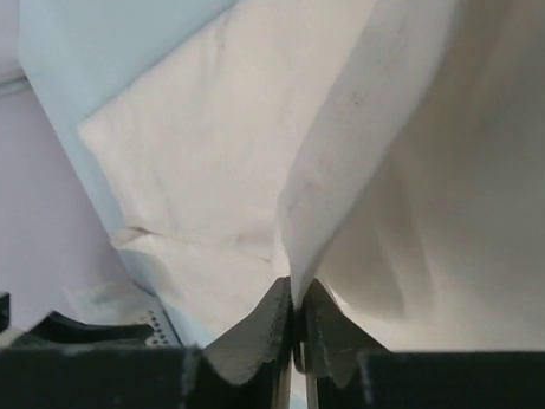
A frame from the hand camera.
pixel <229, 63> depth value:
8.1 in.
pixel <208, 233> / pixel <2, 147> distance:
26.0 in.
depth order pixel <28, 313> vs pixel <464, 199> - farther:
Pixel <28, 313>.
